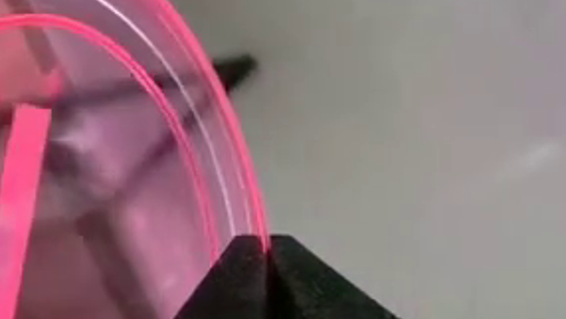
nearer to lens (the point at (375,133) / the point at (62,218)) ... the point at (62,218)
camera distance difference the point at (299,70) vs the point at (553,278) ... 0.06 m
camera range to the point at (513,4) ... 0.30 m
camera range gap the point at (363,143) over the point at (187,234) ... 0.22 m
